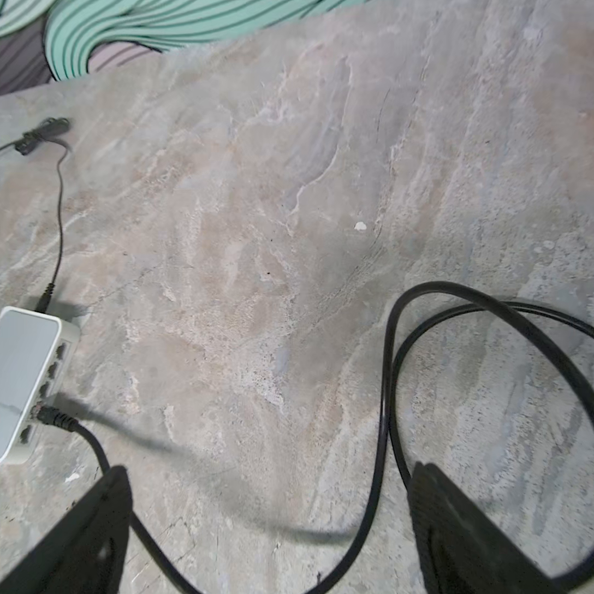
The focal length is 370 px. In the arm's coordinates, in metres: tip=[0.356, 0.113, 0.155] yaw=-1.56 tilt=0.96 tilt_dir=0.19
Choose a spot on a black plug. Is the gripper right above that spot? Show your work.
Black plug: pixel (54, 416)
Going straight down, the gripper lands at: (327, 476)
Error right in the picture ≈ -0.198 m
Error up in the picture ≈ 0.037 m
Picture right, in the arm's axes = (cos(yaw), sin(yaw)) = (cos(-1.56), sin(-1.56)) = (0.011, -1.000)
Picture up, in the arm's axes = (-sin(yaw), cos(yaw)) = (1.000, 0.011)
Move = error right · picture right + error up · picture up = -0.198 · (0.011, -1.000) + 0.037 · (1.000, 0.011) = (0.035, 0.198) m
Goal = tip + move = (0.356, 0.113) + (0.035, 0.198) = (0.391, 0.311) m
Distance to move = √(0.035² + 0.198²) = 0.201 m
Lined up (within 0.02 m)? 0.201 ≥ 0.02, so no
